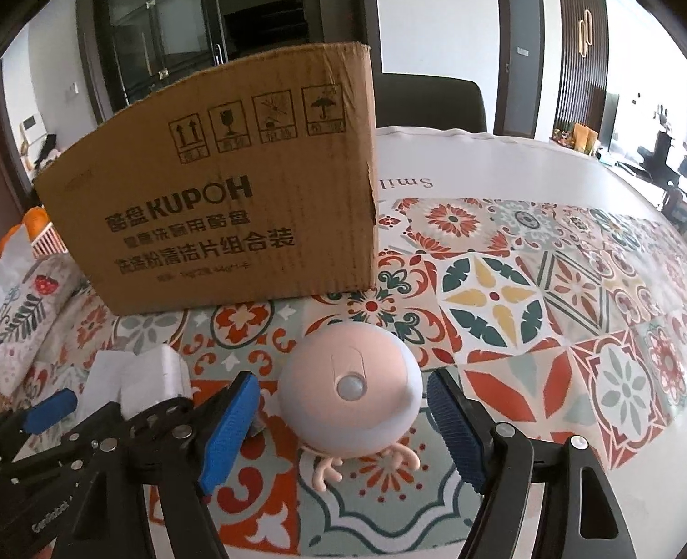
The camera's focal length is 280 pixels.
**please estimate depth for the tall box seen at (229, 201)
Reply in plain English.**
Close to 13.0 cm.

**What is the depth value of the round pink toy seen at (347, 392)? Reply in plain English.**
Maybe 10.9 cm.

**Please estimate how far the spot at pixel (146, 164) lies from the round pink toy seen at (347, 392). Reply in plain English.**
My estimate is 14.6 cm.

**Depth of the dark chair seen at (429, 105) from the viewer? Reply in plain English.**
58.6 cm or so.

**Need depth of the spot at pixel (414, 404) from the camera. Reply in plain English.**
It's roughly 11.3 cm from the lens.

